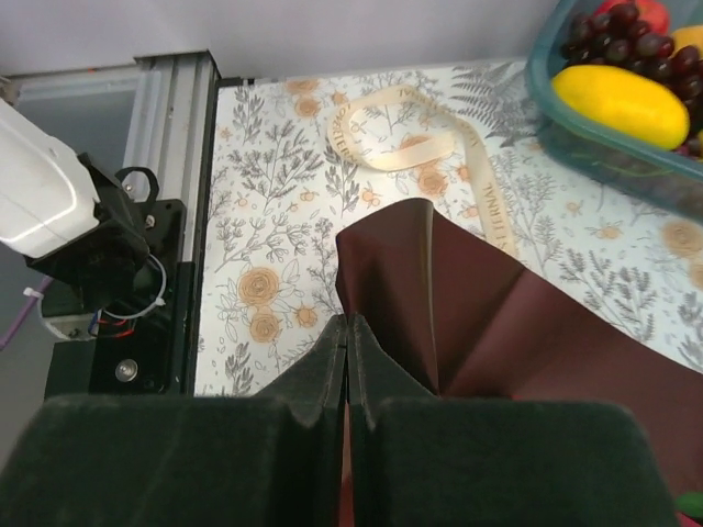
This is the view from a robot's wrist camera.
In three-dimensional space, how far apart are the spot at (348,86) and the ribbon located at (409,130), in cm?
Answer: approx 9.6 cm
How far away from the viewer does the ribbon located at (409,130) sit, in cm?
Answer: Roughly 47.2 cm.
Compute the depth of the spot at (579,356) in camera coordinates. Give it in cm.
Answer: 36.1 cm or so.
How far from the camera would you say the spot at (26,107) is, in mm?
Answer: 523 mm.
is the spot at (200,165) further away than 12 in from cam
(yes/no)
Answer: yes
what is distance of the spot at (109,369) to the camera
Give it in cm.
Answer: Roughly 38.0 cm.
